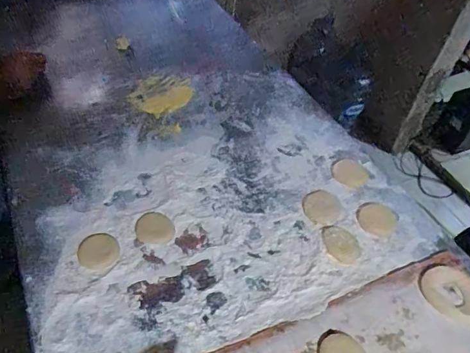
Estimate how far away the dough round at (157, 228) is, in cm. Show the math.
Endpoints: (134, 228), (175, 228)
Real size ≈ 6.3 cm
Size in the image = 175 - 134 = 41 px
Focal length ≈ 410 px
Depth = focal length * real size / size in the image = 410 * 6.3 / 41 = 63.0 cm
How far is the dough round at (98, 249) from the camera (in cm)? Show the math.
Endpoints: (76, 252), (120, 252)
Real size ≈ 6.5 cm
Size in the image = 120 - 76 = 44 px
Depth = focal length * real size / size in the image = 410 * 6.5 / 44 = 60.6 cm
